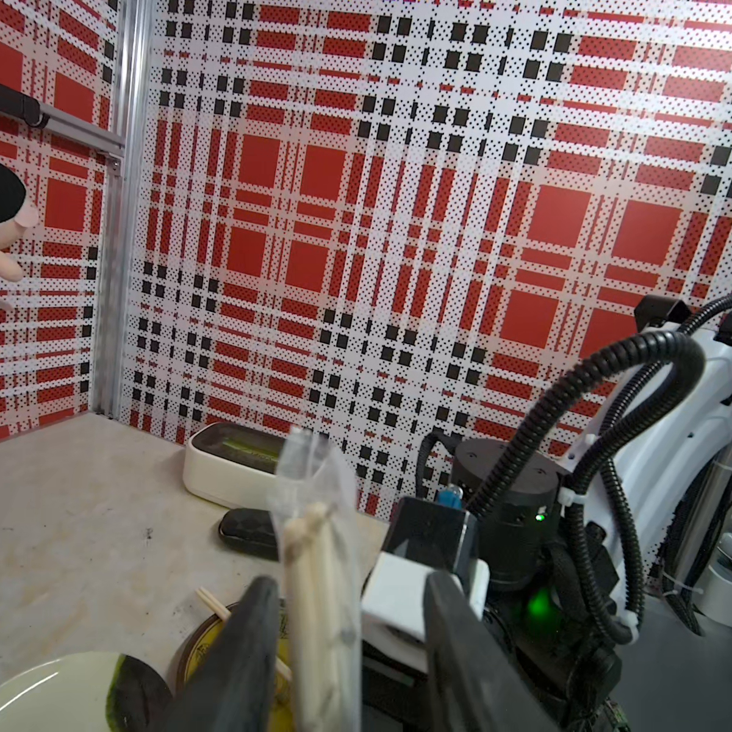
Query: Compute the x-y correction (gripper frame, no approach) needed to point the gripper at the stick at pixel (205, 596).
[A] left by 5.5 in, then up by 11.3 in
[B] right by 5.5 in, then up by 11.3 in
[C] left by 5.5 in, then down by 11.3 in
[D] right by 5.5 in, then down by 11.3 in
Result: [C] left by 5.5 in, then down by 11.3 in
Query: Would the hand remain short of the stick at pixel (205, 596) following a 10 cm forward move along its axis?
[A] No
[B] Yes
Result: [B] Yes
